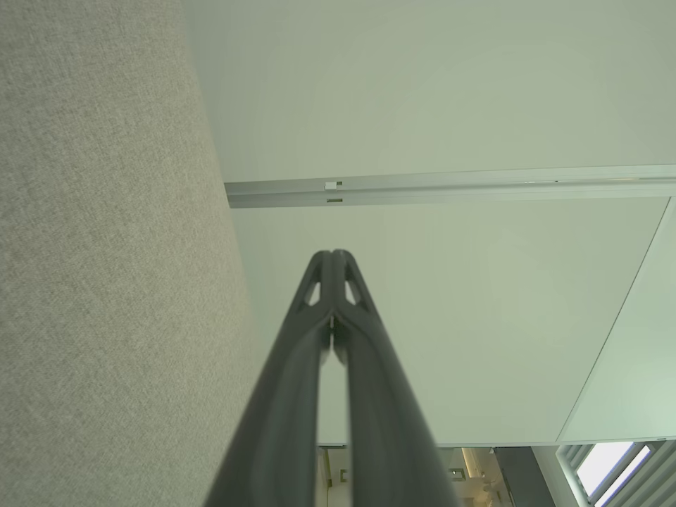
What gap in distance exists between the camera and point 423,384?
3.537ft

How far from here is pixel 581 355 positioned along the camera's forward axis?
3.307 ft

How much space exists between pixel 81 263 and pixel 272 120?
533 millimetres

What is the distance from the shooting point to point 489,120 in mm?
630

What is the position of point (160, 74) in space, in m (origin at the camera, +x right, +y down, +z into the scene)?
(-0.134, -0.135, 0.251)

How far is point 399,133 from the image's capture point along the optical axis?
0.645m

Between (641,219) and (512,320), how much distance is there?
1.189ft

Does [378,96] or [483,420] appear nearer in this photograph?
[378,96]

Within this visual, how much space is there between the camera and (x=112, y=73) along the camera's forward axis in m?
0.194

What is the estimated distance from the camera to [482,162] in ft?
2.222

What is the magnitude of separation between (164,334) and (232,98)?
1.683ft

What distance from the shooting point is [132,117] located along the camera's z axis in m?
0.215

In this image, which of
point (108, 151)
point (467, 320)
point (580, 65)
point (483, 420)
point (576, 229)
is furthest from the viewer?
point (483, 420)

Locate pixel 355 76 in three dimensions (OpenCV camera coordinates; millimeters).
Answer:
(31, -300, 586)

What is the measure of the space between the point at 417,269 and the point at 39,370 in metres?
0.764

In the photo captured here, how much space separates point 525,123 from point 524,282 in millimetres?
393

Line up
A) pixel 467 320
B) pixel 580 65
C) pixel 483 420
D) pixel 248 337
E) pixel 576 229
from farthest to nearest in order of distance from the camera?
1. pixel 483 420
2. pixel 467 320
3. pixel 576 229
4. pixel 580 65
5. pixel 248 337

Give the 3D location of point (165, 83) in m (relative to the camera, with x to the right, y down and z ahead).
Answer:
(-0.134, -0.132, 0.260)

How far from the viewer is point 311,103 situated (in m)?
0.617

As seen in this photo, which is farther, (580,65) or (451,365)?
(451,365)

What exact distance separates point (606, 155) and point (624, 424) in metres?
1.033

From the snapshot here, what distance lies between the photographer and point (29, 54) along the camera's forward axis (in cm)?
13.9

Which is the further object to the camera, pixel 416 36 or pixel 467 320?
pixel 467 320
